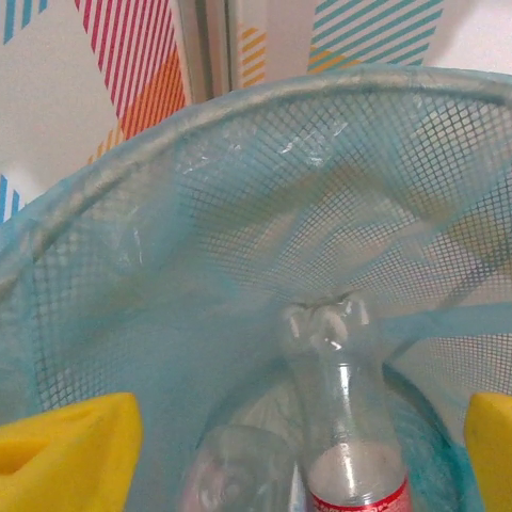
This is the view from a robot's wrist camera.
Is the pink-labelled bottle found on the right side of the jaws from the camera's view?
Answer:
yes
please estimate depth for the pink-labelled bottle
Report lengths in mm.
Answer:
236
